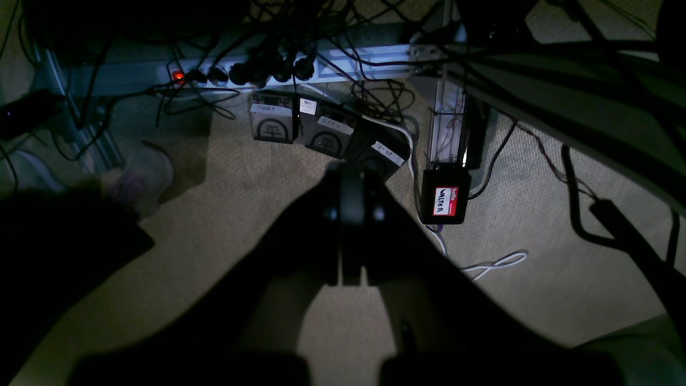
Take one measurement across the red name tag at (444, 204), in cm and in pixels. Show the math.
True size ≈ 6.7 cm
Opposite edges: (444, 215), (446, 186)
Apparent size = √((446 - 444)² + (215 - 186)²) = 29 px
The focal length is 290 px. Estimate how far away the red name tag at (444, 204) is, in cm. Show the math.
Depth = focal length · true size / apparent size = 290 · 6.7 / 29 = 67.0 cm
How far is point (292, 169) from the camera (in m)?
0.731
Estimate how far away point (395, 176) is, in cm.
71.6
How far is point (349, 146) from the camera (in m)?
0.653
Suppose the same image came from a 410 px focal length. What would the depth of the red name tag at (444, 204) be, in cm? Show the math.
Depth = focal length · true size / apparent size = 410 · 6.7 / 29 = 94.7 cm
